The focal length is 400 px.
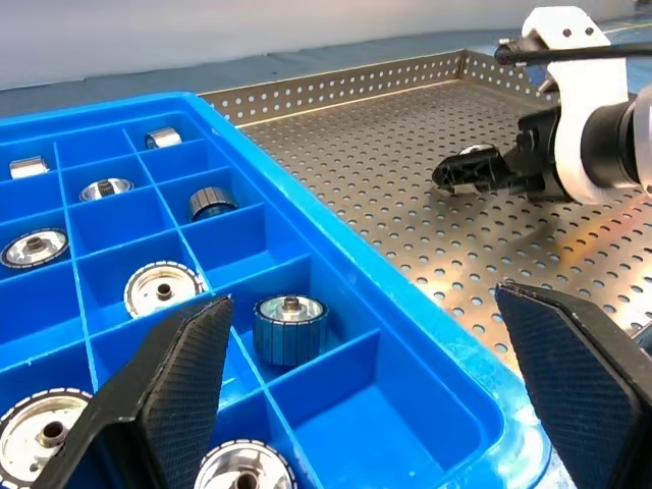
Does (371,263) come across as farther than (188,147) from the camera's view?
No

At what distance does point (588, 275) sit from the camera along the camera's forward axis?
0.855ft

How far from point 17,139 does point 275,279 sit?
23.6cm

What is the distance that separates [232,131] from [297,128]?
16.9 centimetres

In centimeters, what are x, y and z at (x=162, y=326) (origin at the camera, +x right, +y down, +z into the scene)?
(-3.3, 1.6, 8.0)

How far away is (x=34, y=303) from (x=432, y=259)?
224 millimetres

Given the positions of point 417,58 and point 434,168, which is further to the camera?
point 417,58

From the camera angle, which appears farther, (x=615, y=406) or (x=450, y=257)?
(x=450, y=257)

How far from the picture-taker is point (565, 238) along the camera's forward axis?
0.29 meters

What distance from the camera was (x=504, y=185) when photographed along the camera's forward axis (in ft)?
0.94

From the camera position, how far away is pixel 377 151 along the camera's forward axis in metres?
0.39

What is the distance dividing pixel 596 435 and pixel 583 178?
21.3 cm

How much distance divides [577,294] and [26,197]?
350 millimetres

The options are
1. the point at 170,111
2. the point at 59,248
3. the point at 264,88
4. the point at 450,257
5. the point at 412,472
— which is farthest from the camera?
the point at 264,88

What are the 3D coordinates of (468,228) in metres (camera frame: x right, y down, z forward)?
(0.103, -0.014, 0.295)

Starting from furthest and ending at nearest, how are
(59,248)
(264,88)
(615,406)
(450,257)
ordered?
(264,88) > (450,257) > (59,248) > (615,406)

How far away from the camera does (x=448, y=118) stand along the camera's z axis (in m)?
0.46

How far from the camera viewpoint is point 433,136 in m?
0.42

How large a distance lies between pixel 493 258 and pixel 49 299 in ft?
0.85

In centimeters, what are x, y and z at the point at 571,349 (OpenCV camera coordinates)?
(4.5, 1.9, 7.4)

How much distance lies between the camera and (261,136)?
41.8cm

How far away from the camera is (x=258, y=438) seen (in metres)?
0.15

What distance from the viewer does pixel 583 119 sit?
0.751ft
